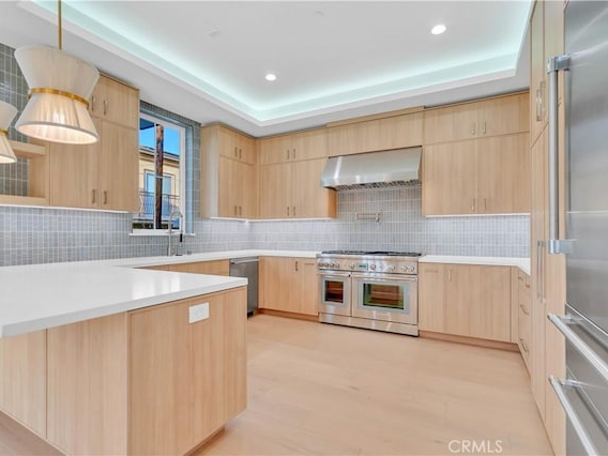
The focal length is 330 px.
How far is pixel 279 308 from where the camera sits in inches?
179

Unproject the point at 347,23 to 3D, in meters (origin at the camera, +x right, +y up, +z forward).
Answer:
(0.36, 1.73, 2.75)

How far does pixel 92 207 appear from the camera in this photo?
115 inches

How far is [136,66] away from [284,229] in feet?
9.97

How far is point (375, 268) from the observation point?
12.9ft

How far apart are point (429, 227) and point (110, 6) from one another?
395 centimetres

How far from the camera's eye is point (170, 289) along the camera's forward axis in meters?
1.55

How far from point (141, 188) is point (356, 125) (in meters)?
2.84

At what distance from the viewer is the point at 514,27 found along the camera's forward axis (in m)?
2.82

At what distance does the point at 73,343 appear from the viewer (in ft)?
4.80

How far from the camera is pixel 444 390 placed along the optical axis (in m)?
2.45

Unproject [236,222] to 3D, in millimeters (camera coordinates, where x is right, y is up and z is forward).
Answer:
(-1072, 90, 5092)

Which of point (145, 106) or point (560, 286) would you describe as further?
point (145, 106)

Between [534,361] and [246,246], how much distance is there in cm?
408

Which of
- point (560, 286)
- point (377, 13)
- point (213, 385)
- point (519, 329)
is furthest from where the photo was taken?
point (519, 329)

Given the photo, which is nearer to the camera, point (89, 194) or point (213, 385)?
point (213, 385)

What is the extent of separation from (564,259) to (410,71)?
293 cm

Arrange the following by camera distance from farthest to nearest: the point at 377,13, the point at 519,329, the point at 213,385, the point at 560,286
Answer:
the point at 519,329
the point at 377,13
the point at 213,385
the point at 560,286

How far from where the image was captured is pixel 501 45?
3.11 metres

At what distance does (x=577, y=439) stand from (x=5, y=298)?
229 centimetres

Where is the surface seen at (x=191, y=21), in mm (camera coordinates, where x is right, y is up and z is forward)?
(-943, 1717, 2693)

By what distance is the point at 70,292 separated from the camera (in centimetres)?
142

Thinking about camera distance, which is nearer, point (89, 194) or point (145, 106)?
point (89, 194)
